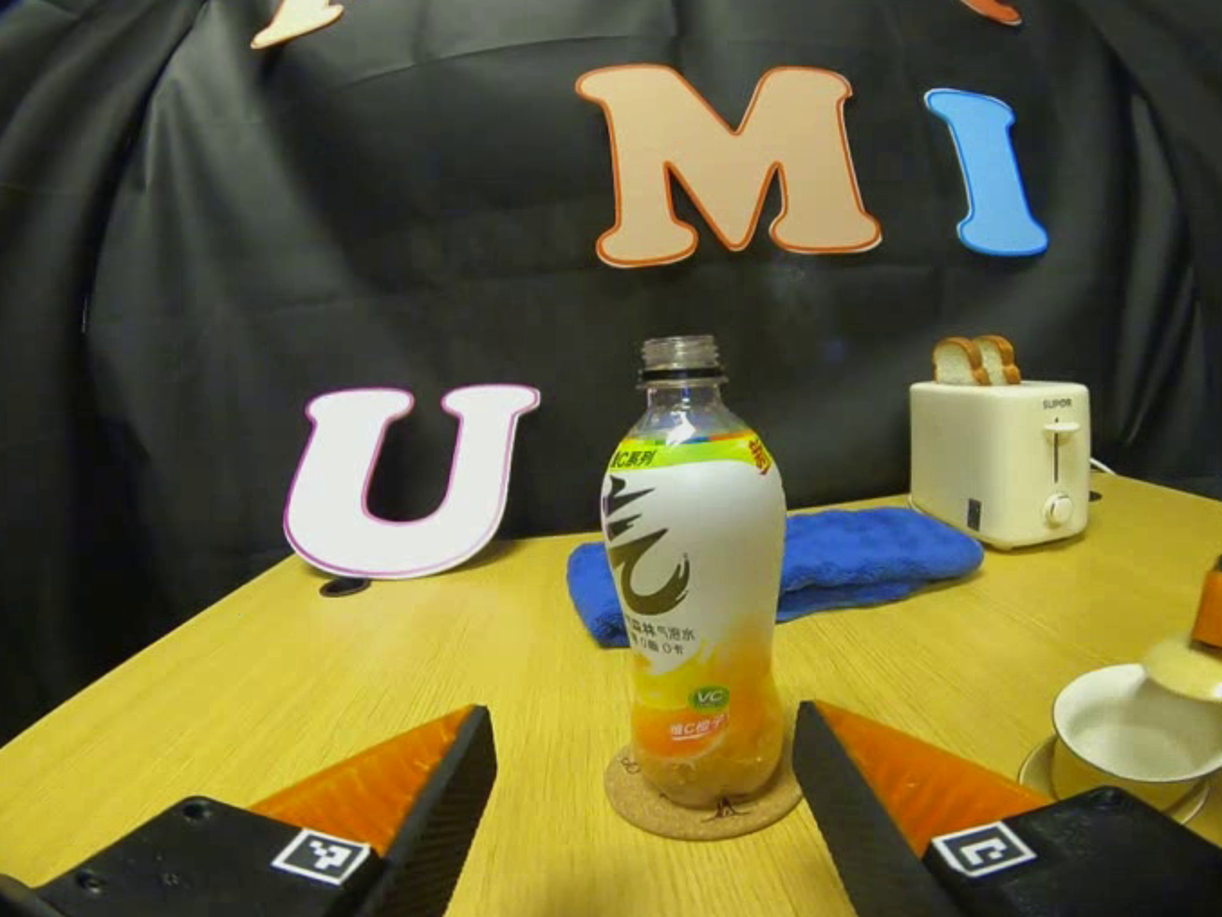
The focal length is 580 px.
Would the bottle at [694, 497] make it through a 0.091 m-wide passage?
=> yes
